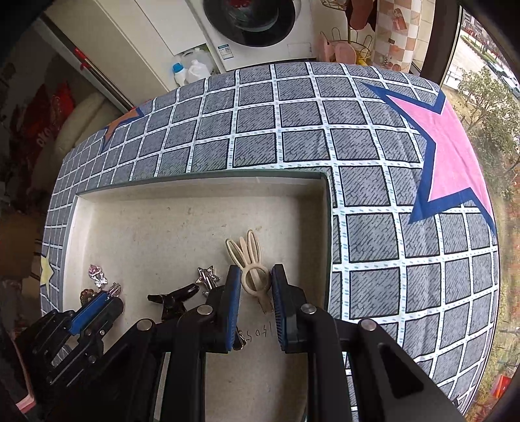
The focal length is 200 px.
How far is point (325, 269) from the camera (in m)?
0.100
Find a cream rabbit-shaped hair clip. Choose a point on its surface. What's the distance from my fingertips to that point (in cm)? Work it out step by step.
Where the fingertips would meet: at (256, 276), depth ~ 12.9 cm
Cream rabbit-shaped hair clip: at (246, 255), depth ~ 13.7 cm
Forward = object depth - fingertip depth = 13.7 - 12.9 = 0.8 cm
Right of the fingertips ~ -0.7 cm
Down from the fingertips ~ -1.3 cm
Distance = sqrt(forward**2 + right**2 + down**2) = sqrt(0.8**2 + (-0.7)**2 + (-1.3)**2) = 1.7 cm
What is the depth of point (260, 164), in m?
0.160
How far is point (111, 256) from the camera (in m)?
0.175
